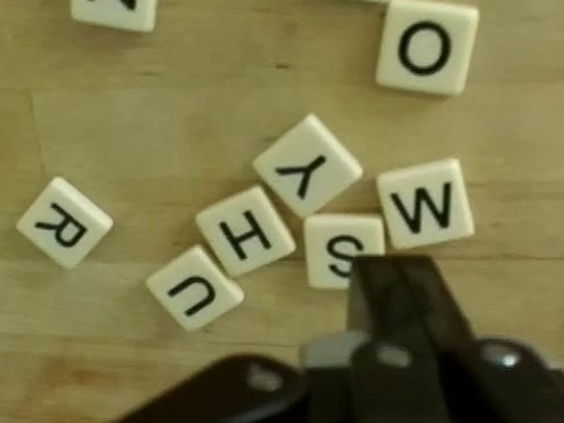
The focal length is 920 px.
Pixel column 249, row 319 appears at a camera distance of 23.8 cm.
From the viewpoint of this photo, pixel column 154, row 100 is 21.6 cm away.
Seen from the camera, pixel column 222, row 393 lies at a depth of 11.6 cm.
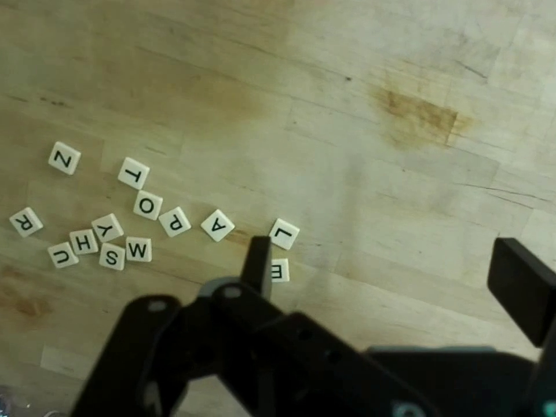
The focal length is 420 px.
Pixel column 483, row 168 appears at a camera distance of 29.1 cm.
From the viewpoint of this photo, pixel column 142, row 219 is 33.1 cm away.
Seen from the camera, pixel column 102, row 321 lies at a depth of 35.8 cm.
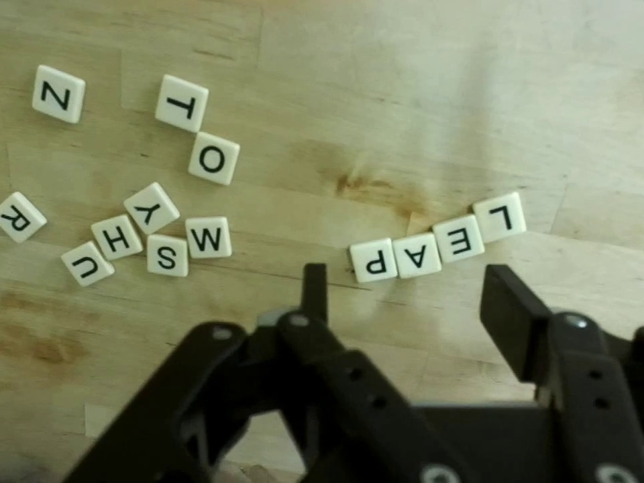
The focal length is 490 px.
Pixel column 420, row 62 appears at a camera distance of 19.4 cm.
From the viewpoint of this photo, pixel column 369, row 145 is 20.7 cm away.
Seen from the camera, pixel column 191, row 86 lies at a depth of 19.9 cm.
